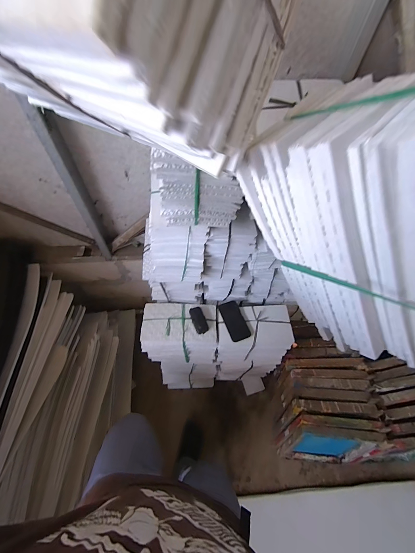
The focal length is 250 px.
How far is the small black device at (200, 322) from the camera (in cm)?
97.7
